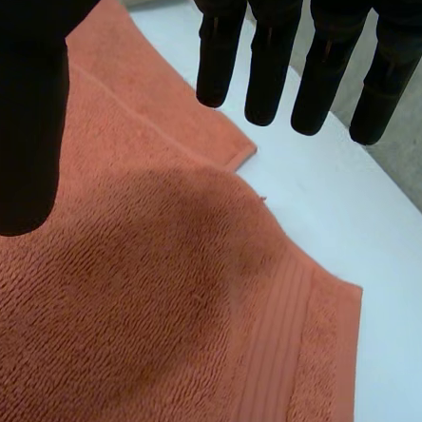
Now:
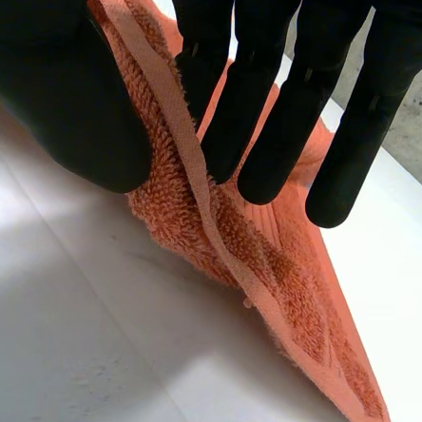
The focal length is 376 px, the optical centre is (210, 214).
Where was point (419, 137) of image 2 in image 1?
out of view
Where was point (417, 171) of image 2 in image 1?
out of view
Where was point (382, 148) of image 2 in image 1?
out of view
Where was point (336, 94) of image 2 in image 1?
[388, 165]
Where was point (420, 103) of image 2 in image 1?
out of view
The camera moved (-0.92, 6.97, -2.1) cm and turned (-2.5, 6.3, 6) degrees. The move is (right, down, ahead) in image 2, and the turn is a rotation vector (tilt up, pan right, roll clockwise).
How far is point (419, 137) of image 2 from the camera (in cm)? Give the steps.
In image 1: out of view, so can't triangulate
Depth ≈ 54.1 cm
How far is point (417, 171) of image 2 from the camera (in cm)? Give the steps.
In image 1: out of view, so can't triangulate
Depth ≈ 55.3 cm
